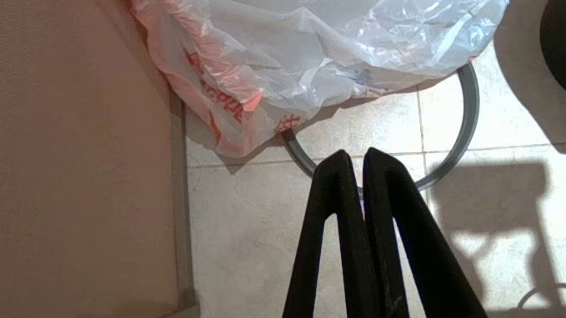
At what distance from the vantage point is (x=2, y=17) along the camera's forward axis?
13.57 inches

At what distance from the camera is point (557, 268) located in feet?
2.120

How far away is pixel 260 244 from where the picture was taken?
2.217 ft

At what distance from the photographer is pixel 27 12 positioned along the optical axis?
1.217ft

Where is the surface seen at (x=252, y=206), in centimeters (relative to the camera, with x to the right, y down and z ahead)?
(-4.1, 6.0, 68.7)

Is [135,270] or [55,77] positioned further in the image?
[135,270]

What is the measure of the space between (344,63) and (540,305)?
0.377m

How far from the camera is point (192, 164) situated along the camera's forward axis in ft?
2.320

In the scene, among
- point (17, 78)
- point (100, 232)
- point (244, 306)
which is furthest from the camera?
point (244, 306)

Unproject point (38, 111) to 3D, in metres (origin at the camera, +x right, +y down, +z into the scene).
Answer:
(-0.167, -0.032, 0.380)

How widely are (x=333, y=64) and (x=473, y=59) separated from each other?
18.8cm

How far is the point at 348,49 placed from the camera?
0.595m

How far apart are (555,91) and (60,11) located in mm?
581

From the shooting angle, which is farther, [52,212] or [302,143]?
[302,143]

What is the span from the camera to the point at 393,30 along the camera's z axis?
60.9 cm

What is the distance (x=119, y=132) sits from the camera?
50.4cm

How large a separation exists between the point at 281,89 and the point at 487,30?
0.285 metres
